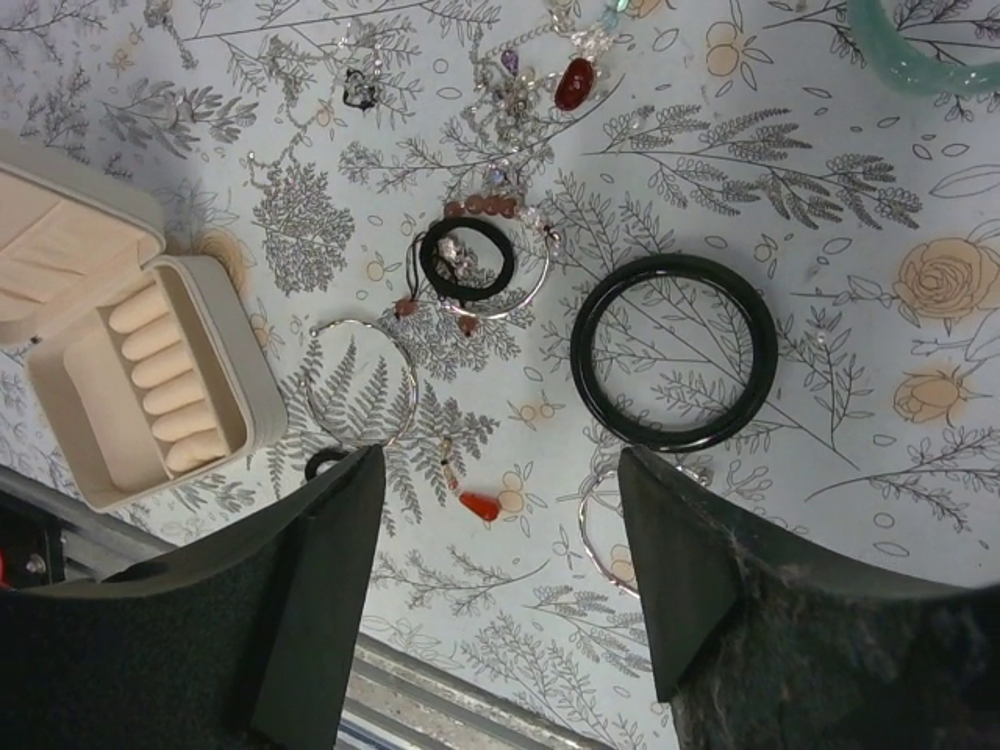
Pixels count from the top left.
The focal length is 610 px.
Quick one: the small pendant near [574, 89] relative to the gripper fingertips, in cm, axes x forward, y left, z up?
[7.6, -2.6, 12.7]

